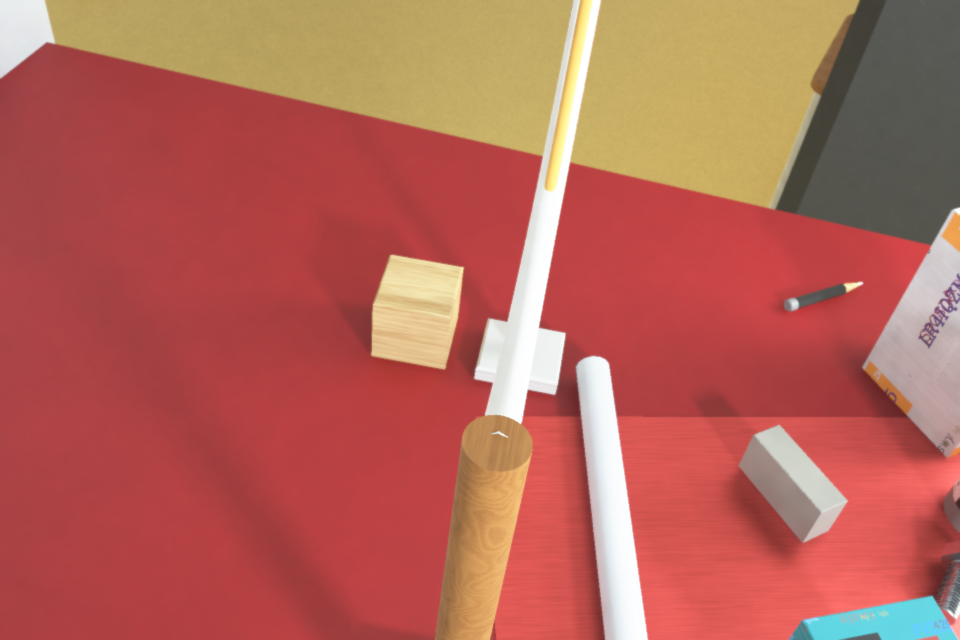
Between the block @ (792, 483) and the pencil @ (818, 296), the nearer to the camera turns out to be the block.
The range from the camera to the bolt @ (950, 583) is 0.598 m.
The depth at the spot at (924, 237) is 1.654 m.
The estimated distance from the pencil @ (818, 296) to the bolt @ (950, 583) is 0.277 m.
From the viewpoint of this photo, the spot at (379, 76) is 2.725 m away.
The camera is separated from the spot at (431, 364) by 0.708 m.
Of the spot at (159, 592) and the spot at (418, 439), the camera is closer to the spot at (159, 592).
Going straight from the spot at (924, 237) to the block @ (792, 483) covers 1.210 m.
